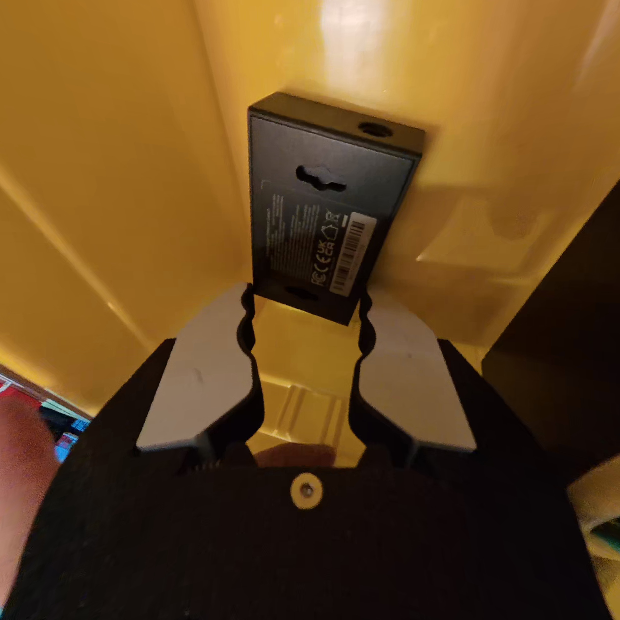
Question: how far past the spot at [192, 486] is the spot at [217, 212], depth-wise
[inches] Round it.
Answer: 3 in.

Question: Find the distance between the spot at [130, 9] and the camera. [inches] Round it.
Answer: Depth: 3 in.

Question: Tell me how far into the scene the spot at [151, 120] sits, measured from the camera. [inches] Round it.
Answer: I'd say 4 in.

Question: How far off is the spot at [217, 212] from the spot at [166, 205]? [inches] Round it.
Answer: Looks like 1 in.

Question: Okay, the spot at [233, 162] versus the spot at [91, 323]: which one's closer to the camera?
Answer: I'd say the spot at [91, 323].

Question: how far away is the spot at [151, 120] from the spot at [91, 323]
[inches] Round it.
Answer: About 3 in.

Question: How far from the camera would you say the spot at [166, 205] is? [inches] Round it.
Answer: Depth: 4 in.

Question: Tell me how far it is between the spot at [130, 9] and the spot at [192, 486]. [inches] Round it.
Answer: Around 5 in.

